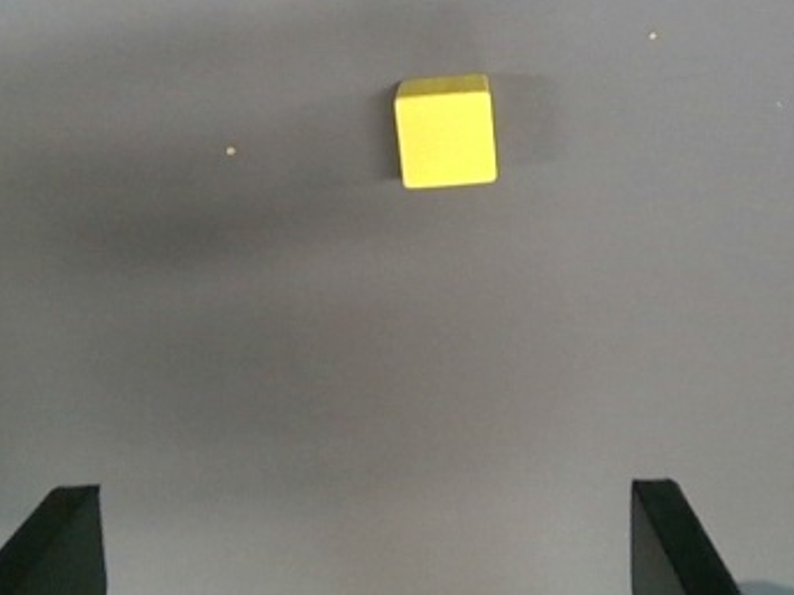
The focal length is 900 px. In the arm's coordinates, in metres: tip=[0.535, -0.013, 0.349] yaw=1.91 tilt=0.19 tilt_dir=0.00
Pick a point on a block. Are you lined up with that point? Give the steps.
Block: at (445, 130)
Spot straight below the gripper: (437, 115)
Offset right in the image ≈ 0.005 m
Offset up in the image ≈ -0.008 m
Image right, in the arm's axes = (cos(yaw), sin(yaw)) = (cos(1.91), sin(1.91)) = (-0.333, 0.943)
Image up, in the arm's axes = (-sin(yaw), cos(yaw)) = (-0.943, -0.333)
Move = offset right × image right + offset up × image up = 0.005 × (-0.333, 0.943) + (-0.008) × (-0.943, -0.333) = (0.006, 0.007) m
Goal = tip + move = (0.535, -0.013) + (0.006, 0.007) = (0.541, -0.006) m
Distance to move = √(0.006² + 0.007²) = 0.009 m
Lined up (within 0.02 m)? 0.009 < 0.02, so yes
